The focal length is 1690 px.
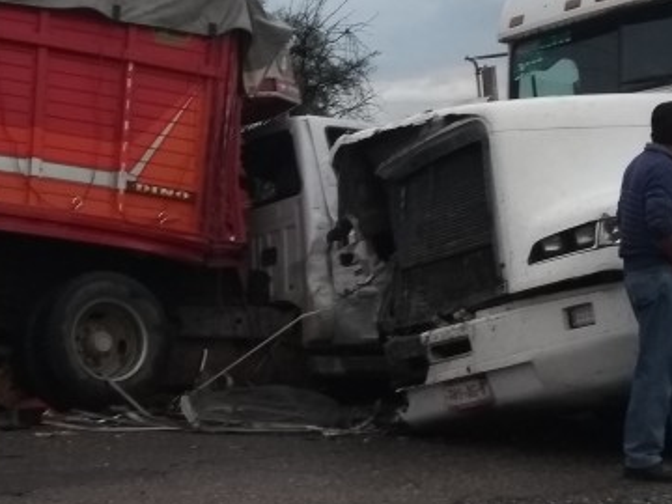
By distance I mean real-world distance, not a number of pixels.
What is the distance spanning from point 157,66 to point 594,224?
3873mm

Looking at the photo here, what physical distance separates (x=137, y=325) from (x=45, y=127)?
1472mm

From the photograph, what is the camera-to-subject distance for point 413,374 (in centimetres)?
967

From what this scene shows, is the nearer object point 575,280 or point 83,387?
point 575,280

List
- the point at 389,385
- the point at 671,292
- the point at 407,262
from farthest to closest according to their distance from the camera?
1. the point at 389,385
2. the point at 407,262
3. the point at 671,292

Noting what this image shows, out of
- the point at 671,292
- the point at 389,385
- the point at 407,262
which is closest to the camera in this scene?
the point at 671,292

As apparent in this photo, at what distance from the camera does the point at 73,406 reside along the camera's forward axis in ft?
36.4

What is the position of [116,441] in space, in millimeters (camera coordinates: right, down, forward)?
(-1283, 1106, 9952)

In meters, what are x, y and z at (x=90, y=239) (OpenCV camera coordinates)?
(-1.60, -0.08, 11.02)

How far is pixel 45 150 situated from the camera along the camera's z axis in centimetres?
1091

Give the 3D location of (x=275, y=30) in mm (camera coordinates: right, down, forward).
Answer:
(-430, -1569, 11918)

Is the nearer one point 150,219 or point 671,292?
point 671,292

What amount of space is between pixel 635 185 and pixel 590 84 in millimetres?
2453

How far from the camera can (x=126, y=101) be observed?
1120 cm

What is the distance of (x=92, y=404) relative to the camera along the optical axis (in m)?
11.1

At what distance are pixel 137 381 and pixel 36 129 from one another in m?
1.80

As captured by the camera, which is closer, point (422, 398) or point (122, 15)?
point (422, 398)

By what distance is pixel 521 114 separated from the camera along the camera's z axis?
894 centimetres

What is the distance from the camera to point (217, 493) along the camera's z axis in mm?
7786

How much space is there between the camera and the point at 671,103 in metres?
8.28

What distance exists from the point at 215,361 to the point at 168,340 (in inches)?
20.9

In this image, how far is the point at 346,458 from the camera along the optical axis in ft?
29.8

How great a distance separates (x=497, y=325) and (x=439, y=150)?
3.60 ft
